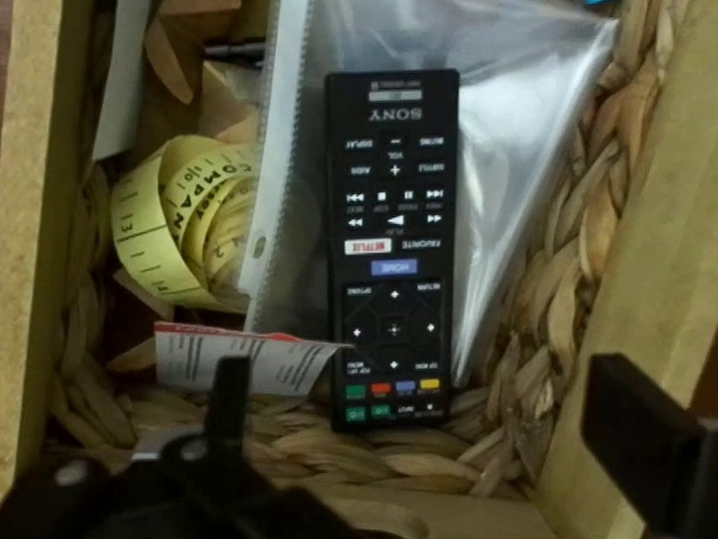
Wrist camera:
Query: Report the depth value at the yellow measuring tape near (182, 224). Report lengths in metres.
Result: about 0.234 metres
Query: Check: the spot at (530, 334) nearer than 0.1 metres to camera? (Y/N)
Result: N
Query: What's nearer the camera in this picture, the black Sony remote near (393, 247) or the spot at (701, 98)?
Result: the spot at (701, 98)
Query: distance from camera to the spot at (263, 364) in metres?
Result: about 0.247 metres
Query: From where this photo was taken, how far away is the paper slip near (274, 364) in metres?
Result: about 0.249 metres
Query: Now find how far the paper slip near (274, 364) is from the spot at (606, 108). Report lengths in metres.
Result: about 0.143 metres
